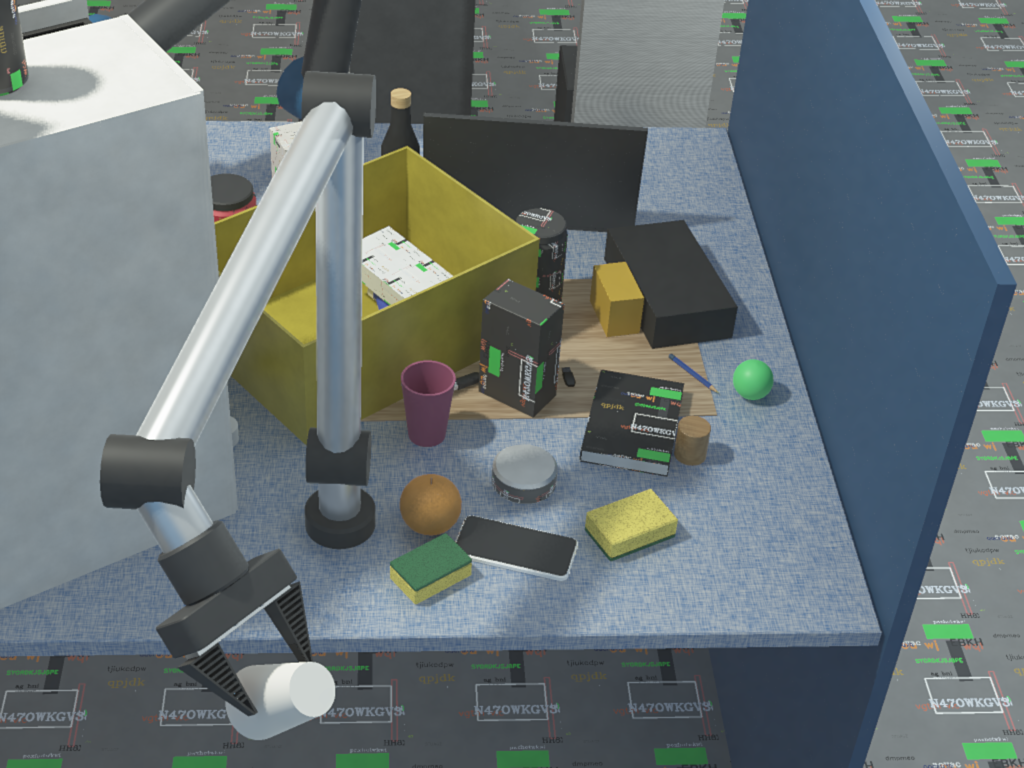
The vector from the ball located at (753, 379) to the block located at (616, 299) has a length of 0.23 m.
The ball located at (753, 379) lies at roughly 2.21 m from the camera.
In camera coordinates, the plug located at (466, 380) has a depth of 2.23 m.
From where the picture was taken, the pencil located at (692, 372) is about 2.28 m away.
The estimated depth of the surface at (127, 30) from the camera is 1.73 m.
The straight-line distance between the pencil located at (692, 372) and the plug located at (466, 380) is 0.33 m.
